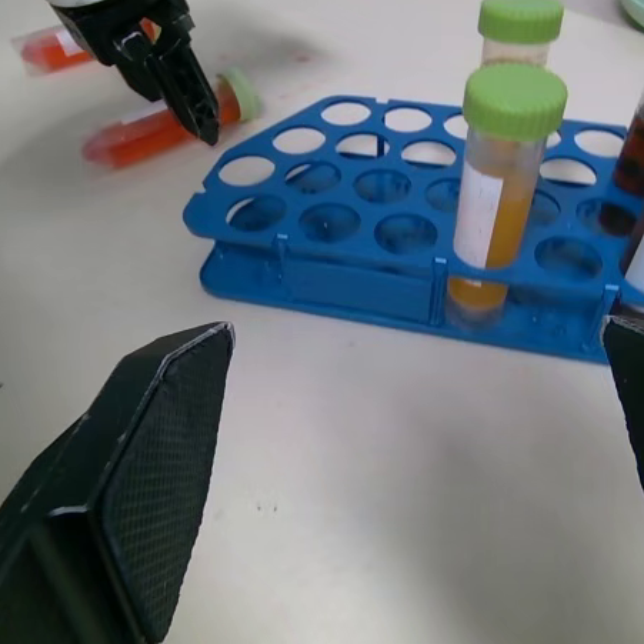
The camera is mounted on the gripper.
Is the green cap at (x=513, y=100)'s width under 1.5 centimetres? nope
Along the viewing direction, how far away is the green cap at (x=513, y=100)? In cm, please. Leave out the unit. 18.0
